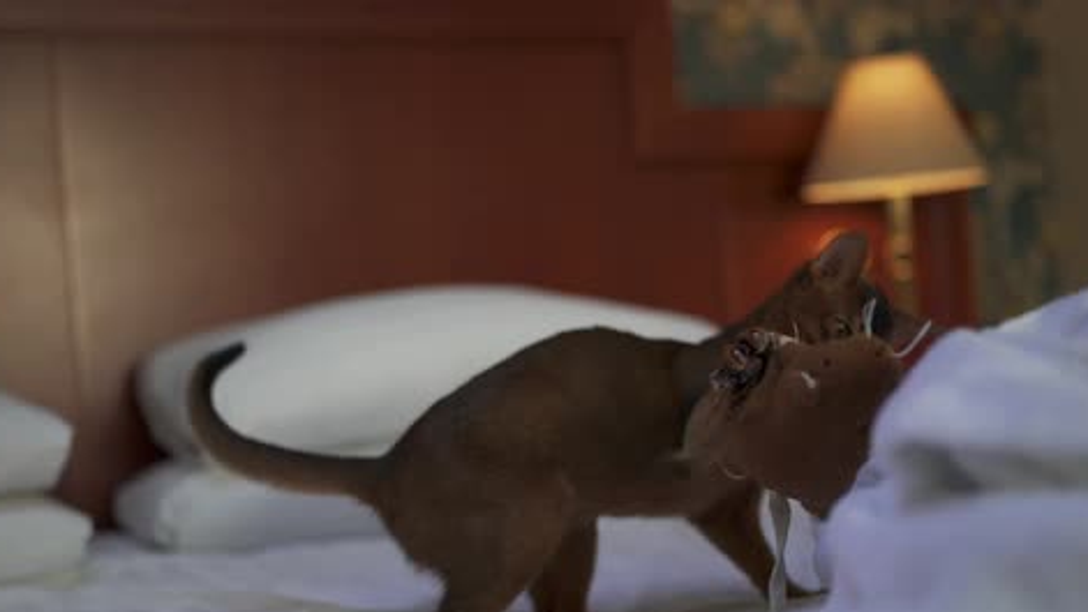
Q: Farther one, point (853, 396) or point (627, 65)?
(A) point (853, 396) (B) point (627, 65)
A: (B) point (627, 65)
Q: Estimate the distance that separates point (853, 396) and the table lamp located at (892, 151).
(A) 0.6 m (B) 1.6 m (C) 0.4 m (D) 1.0 m
A: (B) 1.6 m
Q: Compare point (412, 70) with point (989, 396): which one is closer to the camera?
(A) point (989, 396) (B) point (412, 70)
A: (A) point (989, 396)
Q: Camera-to-table lamp range?
(A) 0.8 m (B) 1.5 m (C) 3.0 m (D) 0.4 m
A: (C) 3.0 m
